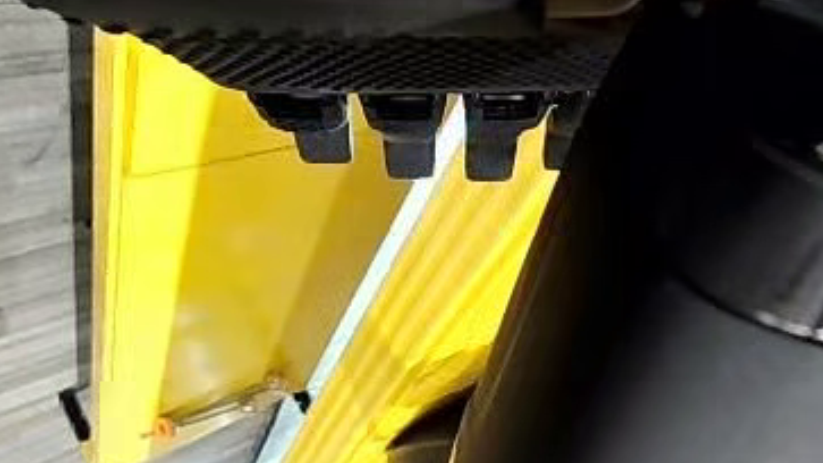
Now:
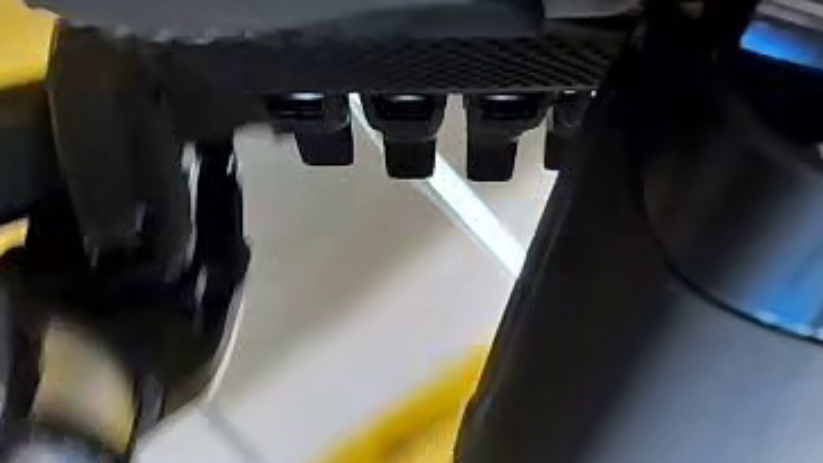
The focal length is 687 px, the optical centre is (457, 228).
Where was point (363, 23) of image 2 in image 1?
on the gripper
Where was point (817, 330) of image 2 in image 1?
on the gripper
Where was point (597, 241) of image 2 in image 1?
on the gripper
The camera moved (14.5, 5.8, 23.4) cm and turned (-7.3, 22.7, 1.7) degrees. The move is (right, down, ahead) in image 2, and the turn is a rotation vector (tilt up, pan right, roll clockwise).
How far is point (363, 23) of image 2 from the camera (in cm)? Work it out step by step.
In image 1: it moves with the camera, so can't triangulate
Depth ≈ 6.0 cm
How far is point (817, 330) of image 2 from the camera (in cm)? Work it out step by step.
In image 1: it moves with the camera, so can't triangulate
Depth ≈ 5.0 cm
